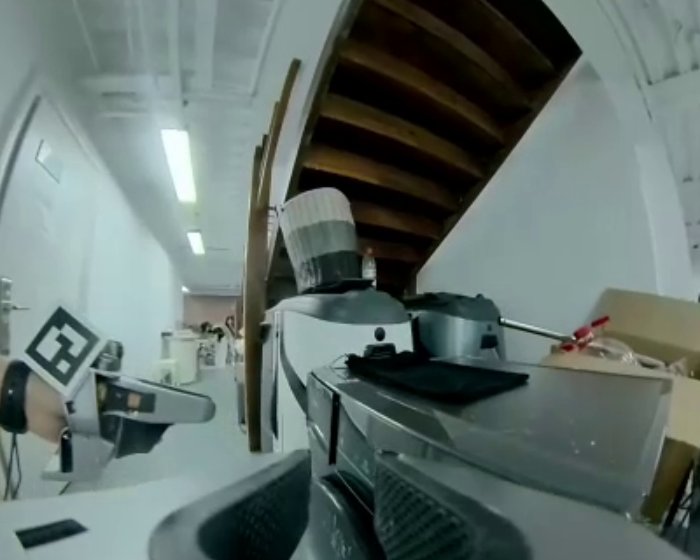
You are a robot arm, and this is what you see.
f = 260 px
Is the point at x=154, y=137 further away from the camera than the point at x=328, y=116? Answer in JSON.

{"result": true}

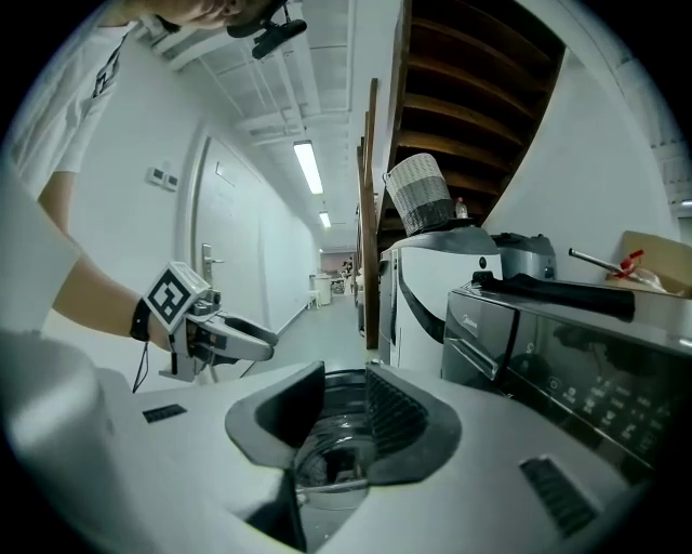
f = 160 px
Is the point at x=346, y=208 further away from the camera than the point at x=271, y=145? Answer in JSON.

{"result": true}

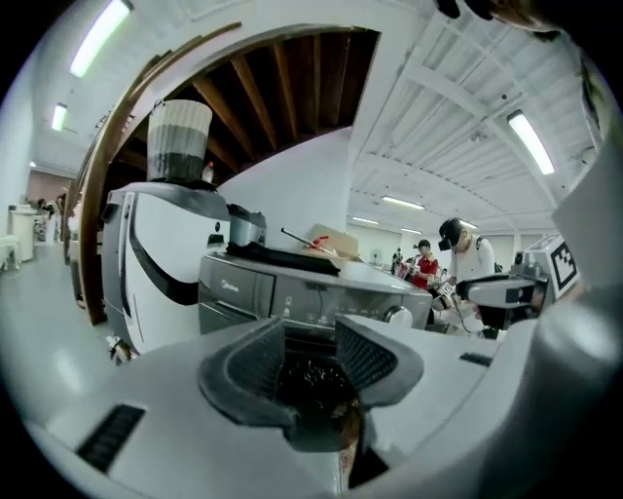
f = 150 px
Is the point at x=253, y=251 further away from the camera than the point at x=434, y=229? Answer in JSON.

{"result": false}

